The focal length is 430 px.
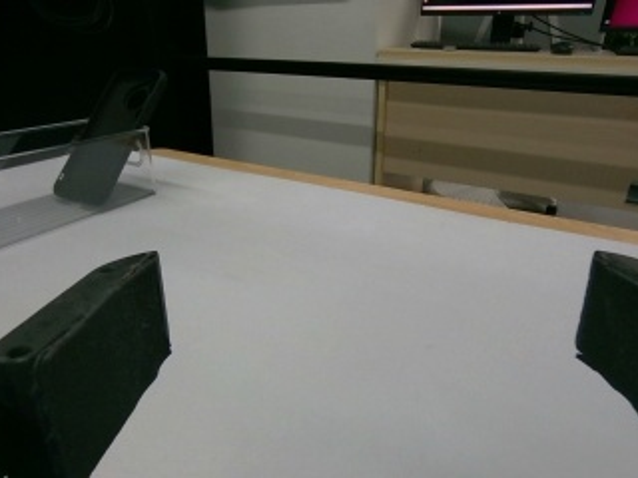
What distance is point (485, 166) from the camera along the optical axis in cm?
142.5

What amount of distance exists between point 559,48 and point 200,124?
1.204m

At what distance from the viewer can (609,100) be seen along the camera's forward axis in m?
1.174

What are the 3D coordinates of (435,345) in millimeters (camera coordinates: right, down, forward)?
(69, 63, 255)

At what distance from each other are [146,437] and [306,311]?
0.120m

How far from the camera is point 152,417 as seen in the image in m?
0.209

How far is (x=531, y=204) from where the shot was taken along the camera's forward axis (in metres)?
1.912

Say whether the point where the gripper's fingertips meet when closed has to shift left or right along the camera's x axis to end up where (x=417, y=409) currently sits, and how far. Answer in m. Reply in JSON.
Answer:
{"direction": "right", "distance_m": 0.036}

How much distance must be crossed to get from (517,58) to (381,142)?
0.514m

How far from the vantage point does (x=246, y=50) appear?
1.660 meters

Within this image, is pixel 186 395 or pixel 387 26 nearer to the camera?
pixel 186 395

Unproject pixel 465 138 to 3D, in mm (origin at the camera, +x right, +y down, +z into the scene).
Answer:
(488, -334, 1420)

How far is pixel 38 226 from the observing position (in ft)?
1.296

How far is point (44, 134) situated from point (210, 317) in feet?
1.069

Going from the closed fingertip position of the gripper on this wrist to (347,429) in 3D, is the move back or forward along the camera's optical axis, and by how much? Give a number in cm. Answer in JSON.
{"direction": "forward", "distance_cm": 8.9}

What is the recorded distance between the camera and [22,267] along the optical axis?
13.53 inches

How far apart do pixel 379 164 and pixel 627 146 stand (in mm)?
766

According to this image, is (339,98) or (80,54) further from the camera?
(339,98)

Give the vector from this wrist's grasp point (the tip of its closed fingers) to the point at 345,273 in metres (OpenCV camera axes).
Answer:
(0.008, 0.018, 0.219)

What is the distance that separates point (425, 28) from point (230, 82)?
859mm

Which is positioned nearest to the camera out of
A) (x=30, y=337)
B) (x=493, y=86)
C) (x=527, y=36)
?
(x=30, y=337)

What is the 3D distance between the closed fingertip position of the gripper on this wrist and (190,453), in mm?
135

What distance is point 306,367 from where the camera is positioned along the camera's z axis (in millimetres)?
239

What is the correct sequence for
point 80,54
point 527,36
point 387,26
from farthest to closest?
point 527,36
point 387,26
point 80,54

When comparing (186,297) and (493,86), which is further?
(493,86)

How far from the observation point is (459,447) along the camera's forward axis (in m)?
0.191

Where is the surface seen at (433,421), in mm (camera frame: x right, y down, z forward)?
(55, 87, 205)
